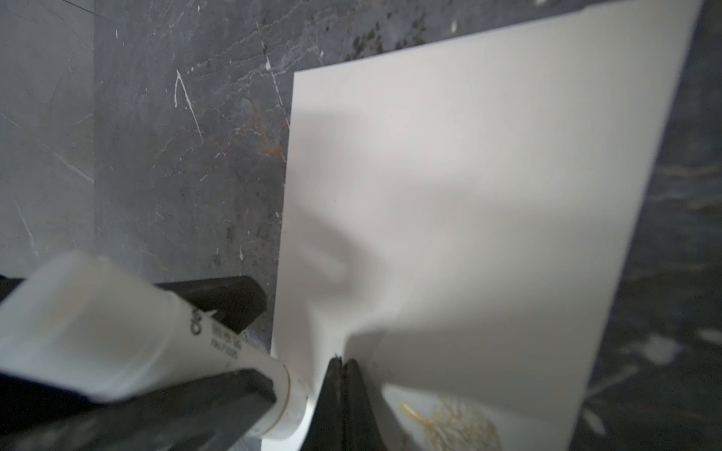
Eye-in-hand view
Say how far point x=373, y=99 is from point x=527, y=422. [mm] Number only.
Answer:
97
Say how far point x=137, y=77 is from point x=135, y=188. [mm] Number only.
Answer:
105
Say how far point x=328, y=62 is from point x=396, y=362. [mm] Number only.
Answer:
107
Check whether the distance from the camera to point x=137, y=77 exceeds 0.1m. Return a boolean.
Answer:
True
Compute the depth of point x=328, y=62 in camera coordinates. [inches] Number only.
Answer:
3.9
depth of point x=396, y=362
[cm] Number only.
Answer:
8.5
